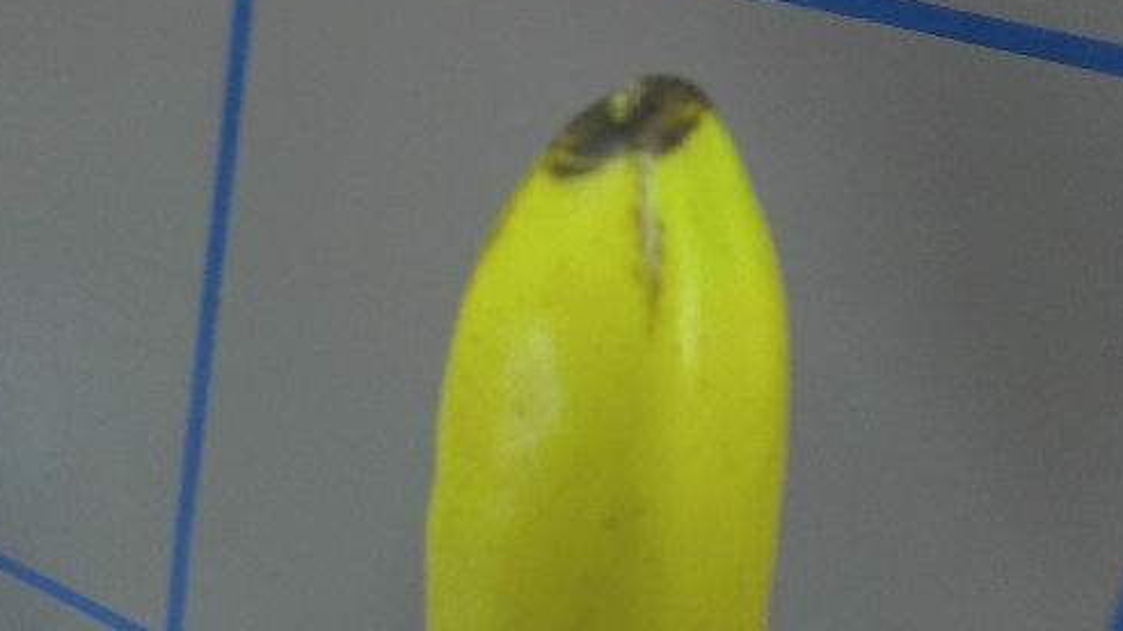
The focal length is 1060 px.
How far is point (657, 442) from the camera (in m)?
0.107
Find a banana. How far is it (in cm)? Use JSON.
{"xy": [614, 417], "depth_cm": 10.8}
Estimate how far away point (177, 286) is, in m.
0.507
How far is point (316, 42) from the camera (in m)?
0.452
